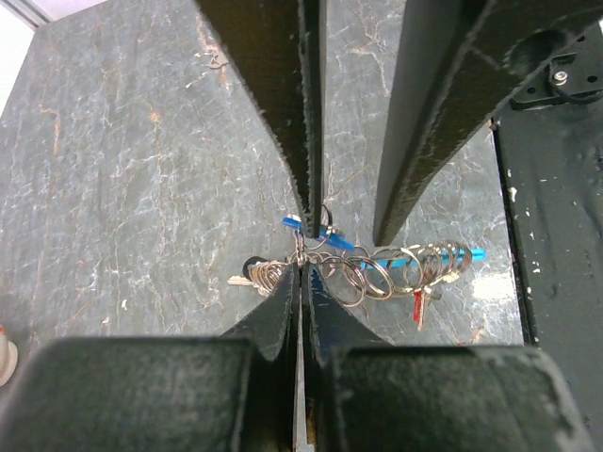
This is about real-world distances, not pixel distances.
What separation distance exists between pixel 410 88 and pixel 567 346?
0.227 meters

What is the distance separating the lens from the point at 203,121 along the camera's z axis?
418 mm

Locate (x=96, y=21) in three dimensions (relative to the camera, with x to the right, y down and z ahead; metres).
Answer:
(-0.339, -0.332, 0.589)

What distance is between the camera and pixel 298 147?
0.281 feet

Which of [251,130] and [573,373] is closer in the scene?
[573,373]

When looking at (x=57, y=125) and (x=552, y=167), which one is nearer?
(x=552, y=167)

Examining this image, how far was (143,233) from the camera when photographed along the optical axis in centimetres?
39.1

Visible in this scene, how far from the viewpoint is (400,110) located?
0.095 meters

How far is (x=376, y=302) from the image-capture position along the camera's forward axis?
0.925ft

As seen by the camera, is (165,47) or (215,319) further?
(165,47)

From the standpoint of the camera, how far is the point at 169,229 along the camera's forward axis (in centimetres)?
38.1

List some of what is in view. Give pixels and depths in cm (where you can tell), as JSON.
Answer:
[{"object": "keyring", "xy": [366, 272]}, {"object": "tabletop", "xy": [142, 169], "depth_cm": 42.6}]

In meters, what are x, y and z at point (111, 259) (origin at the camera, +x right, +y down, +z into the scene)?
(-0.210, 0.035, 0.395)

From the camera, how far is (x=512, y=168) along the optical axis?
0.919 feet

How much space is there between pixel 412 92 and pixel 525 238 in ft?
0.732

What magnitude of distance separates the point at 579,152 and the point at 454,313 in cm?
14.9

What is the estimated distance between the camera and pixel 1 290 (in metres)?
0.441

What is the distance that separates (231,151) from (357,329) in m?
0.332
